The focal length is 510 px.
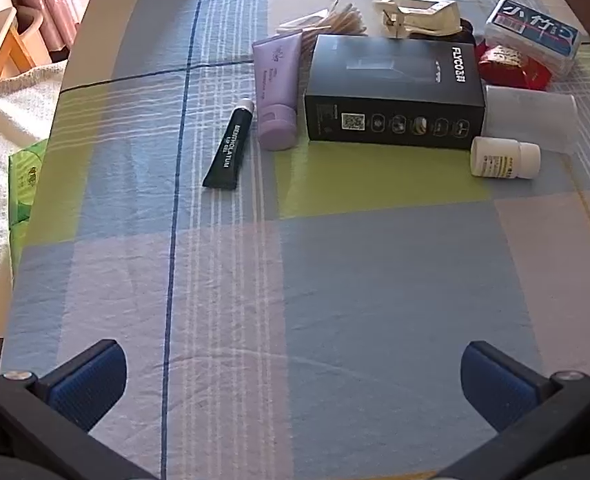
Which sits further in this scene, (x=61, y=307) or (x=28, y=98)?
(x=28, y=98)

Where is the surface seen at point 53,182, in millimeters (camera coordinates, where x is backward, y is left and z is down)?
(-381, 195, -45)

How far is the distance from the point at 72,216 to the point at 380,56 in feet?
0.853

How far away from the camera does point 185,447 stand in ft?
0.873

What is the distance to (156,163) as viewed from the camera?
1.251 feet

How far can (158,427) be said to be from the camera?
27.3cm

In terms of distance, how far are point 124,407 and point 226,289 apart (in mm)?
97

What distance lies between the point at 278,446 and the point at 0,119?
2.803 feet

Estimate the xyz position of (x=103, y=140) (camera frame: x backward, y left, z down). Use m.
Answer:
(-0.401, 0.159, -0.082)

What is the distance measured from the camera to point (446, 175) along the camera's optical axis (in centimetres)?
35.3

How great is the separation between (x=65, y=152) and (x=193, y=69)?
0.136 metres

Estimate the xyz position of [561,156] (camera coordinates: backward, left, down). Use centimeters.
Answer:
(-35.4, -20.5, -6.2)

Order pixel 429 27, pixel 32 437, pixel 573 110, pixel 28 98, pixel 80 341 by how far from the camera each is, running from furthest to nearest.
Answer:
pixel 28 98 → pixel 429 27 → pixel 573 110 → pixel 80 341 → pixel 32 437

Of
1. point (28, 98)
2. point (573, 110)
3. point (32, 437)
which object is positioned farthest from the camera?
point (28, 98)

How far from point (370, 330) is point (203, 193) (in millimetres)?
153

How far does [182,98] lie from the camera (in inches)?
16.50

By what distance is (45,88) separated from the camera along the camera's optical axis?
866 millimetres

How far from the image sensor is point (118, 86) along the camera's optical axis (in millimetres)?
435

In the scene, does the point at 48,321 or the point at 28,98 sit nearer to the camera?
the point at 48,321

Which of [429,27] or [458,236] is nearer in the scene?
[458,236]

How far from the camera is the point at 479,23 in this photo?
1.457 ft

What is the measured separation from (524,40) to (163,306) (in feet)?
1.185

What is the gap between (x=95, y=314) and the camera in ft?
1.034
